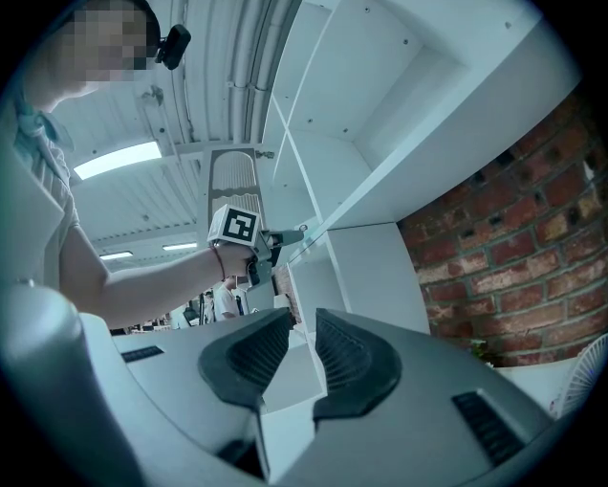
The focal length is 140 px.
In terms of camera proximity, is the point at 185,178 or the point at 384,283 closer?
the point at 384,283

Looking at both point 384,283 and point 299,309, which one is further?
point 299,309

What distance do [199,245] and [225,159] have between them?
429 mm

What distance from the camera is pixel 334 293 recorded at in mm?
508

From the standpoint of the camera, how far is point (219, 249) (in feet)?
0.738

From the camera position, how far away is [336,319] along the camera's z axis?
0.293 ft

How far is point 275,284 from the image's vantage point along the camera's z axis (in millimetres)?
2448

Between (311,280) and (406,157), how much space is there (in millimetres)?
448

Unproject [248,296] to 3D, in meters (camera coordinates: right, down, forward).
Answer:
(-0.903, 0.856, 2.189)

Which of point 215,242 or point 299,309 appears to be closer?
point 215,242

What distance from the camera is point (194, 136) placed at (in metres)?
1.165

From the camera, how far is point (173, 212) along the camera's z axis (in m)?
2.134

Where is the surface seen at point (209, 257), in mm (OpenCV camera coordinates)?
(-153, 24, 210)

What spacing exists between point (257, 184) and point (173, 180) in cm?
205.5

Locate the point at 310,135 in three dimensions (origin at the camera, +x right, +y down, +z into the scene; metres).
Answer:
(0.018, -0.308, 0.352)

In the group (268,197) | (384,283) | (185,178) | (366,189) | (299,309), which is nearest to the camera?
(366,189)

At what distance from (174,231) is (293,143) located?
3.457 m

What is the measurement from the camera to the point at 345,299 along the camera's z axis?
0.755 feet

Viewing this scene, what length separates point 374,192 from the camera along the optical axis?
0.164 metres

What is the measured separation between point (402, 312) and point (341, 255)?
191mm

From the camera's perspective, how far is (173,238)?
2.504 meters

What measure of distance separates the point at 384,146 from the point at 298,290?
20.33 inches

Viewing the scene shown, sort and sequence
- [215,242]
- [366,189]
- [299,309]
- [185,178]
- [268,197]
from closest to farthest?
[366,189] < [215,242] < [299,309] < [268,197] < [185,178]
